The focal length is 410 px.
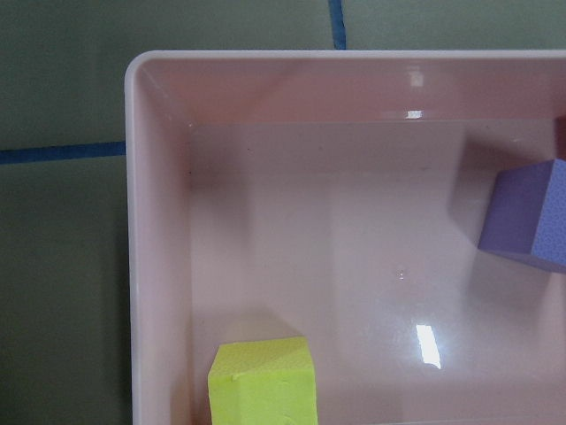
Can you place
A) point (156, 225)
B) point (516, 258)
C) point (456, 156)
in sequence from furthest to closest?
point (456, 156) > point (516, 258) > point (156, 225)

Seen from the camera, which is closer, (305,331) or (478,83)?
(478,83)

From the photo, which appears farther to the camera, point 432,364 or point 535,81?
point 432,364

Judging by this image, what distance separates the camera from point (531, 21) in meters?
0.31

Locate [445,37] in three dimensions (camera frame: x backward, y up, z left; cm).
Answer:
(-31.0, 13.4, -12.2)

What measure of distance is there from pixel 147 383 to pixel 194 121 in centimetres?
17.4

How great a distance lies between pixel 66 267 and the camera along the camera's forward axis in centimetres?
29.3

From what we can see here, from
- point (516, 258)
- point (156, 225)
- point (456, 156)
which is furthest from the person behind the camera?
point (456, 156)

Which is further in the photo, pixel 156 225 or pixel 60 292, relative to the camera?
pixel 60 292

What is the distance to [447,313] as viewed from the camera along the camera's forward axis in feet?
0.99

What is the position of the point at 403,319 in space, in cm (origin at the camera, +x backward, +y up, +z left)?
(-30.1, -7.6, -8.8)

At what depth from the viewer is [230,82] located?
0.748ft

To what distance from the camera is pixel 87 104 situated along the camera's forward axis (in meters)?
0.30

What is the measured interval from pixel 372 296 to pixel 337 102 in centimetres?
14.0

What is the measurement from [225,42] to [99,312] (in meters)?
0.22

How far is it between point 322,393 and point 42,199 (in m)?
0.24

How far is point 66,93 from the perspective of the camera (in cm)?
29.6

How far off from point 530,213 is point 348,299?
0.13m

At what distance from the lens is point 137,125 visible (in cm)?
20.2

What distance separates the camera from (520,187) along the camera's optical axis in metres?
0.28

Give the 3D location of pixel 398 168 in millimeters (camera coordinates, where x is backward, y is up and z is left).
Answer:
(-304, 34, -85)

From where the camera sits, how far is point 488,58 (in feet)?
0.69

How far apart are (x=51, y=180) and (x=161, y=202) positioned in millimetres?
116
